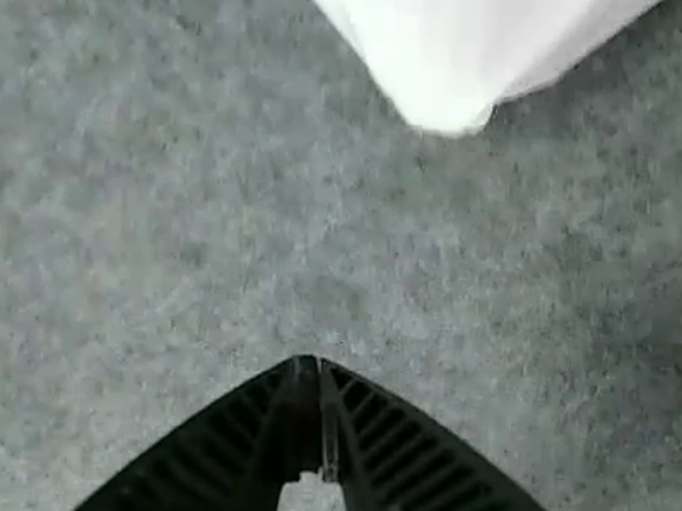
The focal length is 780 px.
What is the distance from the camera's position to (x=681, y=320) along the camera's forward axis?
9.28 inches

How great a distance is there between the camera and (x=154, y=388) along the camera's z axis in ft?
0.826

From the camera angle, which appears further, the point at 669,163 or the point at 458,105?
the point at 669,163

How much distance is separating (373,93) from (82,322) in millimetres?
115

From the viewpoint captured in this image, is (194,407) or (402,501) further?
(194,407)

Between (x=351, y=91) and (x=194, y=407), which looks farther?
(x=194, y=407)

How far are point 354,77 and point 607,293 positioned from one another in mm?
99

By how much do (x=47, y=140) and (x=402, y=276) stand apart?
4.40 inches

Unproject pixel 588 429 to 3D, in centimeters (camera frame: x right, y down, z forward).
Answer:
(7.9, 5.6, 24.8)

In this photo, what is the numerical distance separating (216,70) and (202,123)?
16mm

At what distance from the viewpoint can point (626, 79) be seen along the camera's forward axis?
0.216 meters

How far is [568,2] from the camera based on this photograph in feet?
0.585

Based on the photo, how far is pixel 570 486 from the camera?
0.836ft

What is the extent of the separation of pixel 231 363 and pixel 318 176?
6.7 centimetres

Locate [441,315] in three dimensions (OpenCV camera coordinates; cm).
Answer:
(3.1, 1.8, 24.0)

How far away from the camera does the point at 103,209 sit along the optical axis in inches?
9.21

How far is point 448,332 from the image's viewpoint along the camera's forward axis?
0.241m

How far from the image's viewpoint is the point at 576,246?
0.231 meters

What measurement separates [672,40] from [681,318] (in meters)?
0.082

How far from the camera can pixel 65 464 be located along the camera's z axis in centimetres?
26.1

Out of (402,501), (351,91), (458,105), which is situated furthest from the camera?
(351,91)

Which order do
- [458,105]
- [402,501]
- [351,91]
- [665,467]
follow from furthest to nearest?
1. [665,467]
2. [351,91]
3. [458,105]
4. [402,501]

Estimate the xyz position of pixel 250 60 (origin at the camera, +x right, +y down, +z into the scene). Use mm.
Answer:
(-25, -55, 219)
